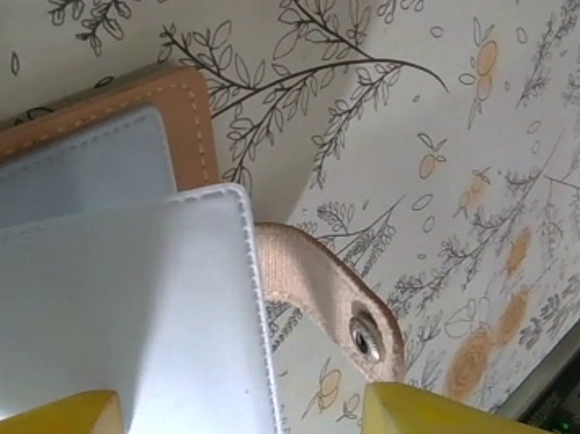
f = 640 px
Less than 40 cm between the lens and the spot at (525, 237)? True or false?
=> true
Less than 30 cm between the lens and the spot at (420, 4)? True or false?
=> true
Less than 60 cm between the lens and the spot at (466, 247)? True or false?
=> true
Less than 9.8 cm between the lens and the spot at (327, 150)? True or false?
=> false
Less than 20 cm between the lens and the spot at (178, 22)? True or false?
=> true
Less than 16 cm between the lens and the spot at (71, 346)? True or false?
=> true
